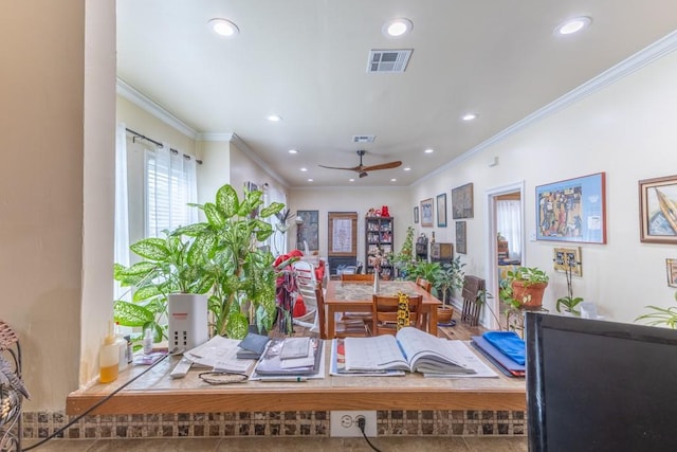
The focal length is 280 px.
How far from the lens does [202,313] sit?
1156 mm

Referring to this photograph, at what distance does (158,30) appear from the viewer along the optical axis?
1.58 m

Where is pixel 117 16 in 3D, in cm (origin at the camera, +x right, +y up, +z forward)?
(-114, 109, 146)

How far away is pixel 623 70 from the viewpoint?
1955 millimetres

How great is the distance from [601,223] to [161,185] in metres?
3.74

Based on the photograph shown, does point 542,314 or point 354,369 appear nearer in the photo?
point 542,314

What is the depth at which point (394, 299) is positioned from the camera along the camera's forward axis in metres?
2.18

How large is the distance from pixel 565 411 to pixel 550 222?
8.87 ft

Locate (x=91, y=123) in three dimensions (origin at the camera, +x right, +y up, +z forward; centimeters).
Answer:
(-80, 33, 92)

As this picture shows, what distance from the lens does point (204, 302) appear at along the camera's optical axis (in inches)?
45.9

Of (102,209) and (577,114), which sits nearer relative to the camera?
(102,209)

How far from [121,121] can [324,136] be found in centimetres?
196

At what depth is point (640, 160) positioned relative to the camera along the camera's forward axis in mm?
1908

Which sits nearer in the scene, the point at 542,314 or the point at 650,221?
the point at 542,314

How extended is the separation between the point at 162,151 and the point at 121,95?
1.85 feet

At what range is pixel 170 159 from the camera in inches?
109

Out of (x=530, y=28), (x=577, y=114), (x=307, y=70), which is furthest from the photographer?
(x=577, y=114)

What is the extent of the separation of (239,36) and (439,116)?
201cm

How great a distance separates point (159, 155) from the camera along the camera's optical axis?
262cm

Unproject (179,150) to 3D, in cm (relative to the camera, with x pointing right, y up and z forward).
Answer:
(-167, 79, 295)

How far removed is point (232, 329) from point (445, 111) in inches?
103

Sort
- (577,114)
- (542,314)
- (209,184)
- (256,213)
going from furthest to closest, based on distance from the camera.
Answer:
(256,213) > (209,184) > (577,114) > (542,314)

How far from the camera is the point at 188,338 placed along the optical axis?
1.11 m
